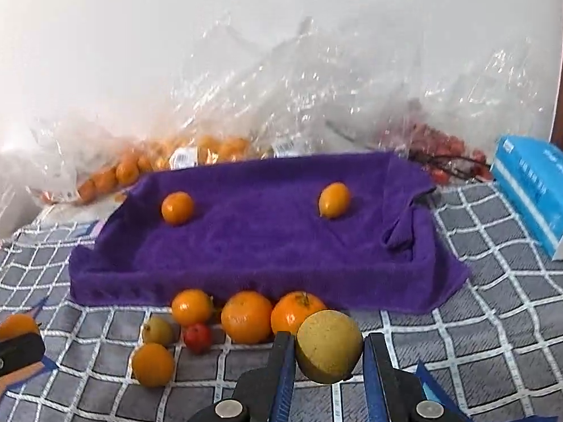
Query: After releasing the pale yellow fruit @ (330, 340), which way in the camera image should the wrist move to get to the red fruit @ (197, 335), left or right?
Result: left
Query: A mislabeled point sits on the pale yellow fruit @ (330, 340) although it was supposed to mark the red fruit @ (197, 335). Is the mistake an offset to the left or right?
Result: right
